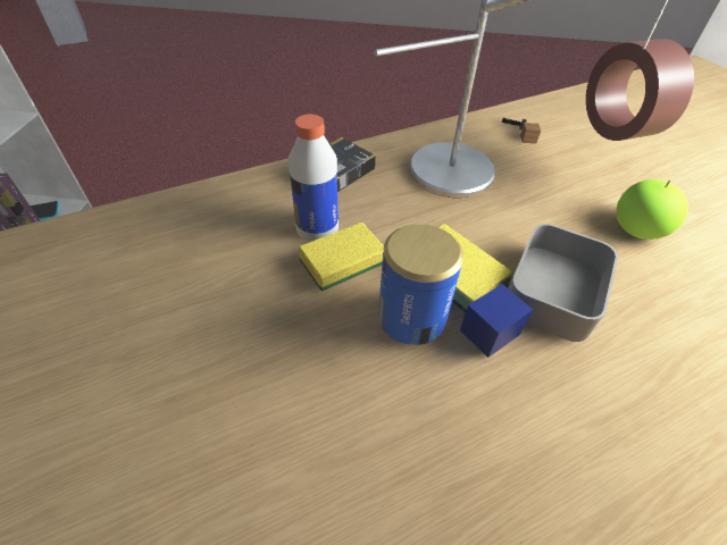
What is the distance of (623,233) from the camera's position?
0.587m

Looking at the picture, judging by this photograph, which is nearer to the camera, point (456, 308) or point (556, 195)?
point (456, 308)

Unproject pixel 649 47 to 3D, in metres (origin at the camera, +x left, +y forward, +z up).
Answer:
(-0.318, 0.491, 0.251)

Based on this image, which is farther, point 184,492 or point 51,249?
point 51,249

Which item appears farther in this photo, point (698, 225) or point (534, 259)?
point (698, 225)

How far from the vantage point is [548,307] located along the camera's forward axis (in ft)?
1.490

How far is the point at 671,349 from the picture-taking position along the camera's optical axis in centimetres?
46.8

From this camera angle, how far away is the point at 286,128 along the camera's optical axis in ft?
7.225

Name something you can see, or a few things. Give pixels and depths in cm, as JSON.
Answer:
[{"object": "block", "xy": [529, 133], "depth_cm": 71.4}, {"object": "tray", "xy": [565, 281], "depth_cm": 52.4}, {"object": "sponge", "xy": [341, 256], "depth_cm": 51.2}, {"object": "bottle", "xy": [314, 179], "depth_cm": 49.0}]

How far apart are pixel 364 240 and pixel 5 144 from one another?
4.144 feet

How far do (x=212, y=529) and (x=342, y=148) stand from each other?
50.7 cm

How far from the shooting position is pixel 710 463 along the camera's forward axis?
0.389 m

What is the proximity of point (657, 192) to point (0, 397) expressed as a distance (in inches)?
29.12

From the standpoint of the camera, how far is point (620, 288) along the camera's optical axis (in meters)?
0.522

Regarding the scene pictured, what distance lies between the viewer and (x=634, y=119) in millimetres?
520

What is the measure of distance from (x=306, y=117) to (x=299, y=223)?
131mm

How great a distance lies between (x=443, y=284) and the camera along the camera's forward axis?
1.282ft

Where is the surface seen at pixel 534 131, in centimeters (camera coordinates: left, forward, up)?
(-27.6, 71.0, 22.8)
